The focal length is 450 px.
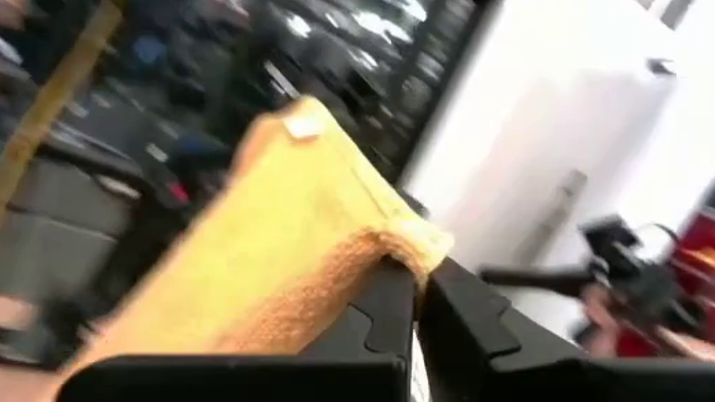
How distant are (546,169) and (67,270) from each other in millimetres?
2649

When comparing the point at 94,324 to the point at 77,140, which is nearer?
the point at 94,324

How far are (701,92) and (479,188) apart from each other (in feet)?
4.33

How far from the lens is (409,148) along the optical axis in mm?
2629

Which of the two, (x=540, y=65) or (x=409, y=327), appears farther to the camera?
(x=540, y=65)

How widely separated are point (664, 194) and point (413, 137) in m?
1.56

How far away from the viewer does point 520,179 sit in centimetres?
268.4

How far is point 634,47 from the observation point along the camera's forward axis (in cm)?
238.2

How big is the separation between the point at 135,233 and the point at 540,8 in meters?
2.34

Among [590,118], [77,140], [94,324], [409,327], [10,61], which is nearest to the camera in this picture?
[409,327]

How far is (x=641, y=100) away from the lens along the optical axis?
2.51 meters

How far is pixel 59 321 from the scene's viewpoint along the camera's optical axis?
2.556ft

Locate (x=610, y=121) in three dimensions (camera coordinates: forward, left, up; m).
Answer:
(2.555, -1.474, 0.465)

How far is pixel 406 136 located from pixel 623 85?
1.26 m

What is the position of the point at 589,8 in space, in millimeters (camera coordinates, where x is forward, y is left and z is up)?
(2324, -1237, 1025)

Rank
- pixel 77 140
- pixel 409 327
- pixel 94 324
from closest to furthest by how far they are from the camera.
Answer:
pixel 409 327 → pixel 94 324 → pixel 77 140

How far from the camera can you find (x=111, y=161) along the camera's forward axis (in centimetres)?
111.3

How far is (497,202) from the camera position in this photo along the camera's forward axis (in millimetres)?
2723

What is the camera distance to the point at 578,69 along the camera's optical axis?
244.0cm

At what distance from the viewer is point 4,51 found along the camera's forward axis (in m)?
2.07

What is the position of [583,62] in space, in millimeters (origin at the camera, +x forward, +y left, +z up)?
(2424, -1255, 768)

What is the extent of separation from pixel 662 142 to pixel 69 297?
2921 mm

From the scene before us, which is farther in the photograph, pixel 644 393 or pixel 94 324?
pixel 94 324
